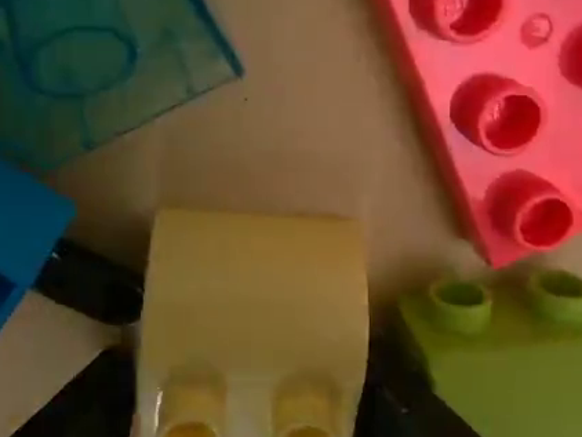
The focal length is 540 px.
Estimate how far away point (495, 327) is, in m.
0.084
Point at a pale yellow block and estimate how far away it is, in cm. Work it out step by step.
Position in the image: (254, 327)
Edges: (139, 355), (365, 367)
Size in the image = sqrt((365 - 139)^2 + (367 - 355)^2) = 226 px
Physical size ≈ 3.0 cm
Distance from the camera = focal length * physical size / size in the image = 540 * 3.0 / 226 = 7.2 cm
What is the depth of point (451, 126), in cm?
7.3
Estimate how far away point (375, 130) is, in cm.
8.3
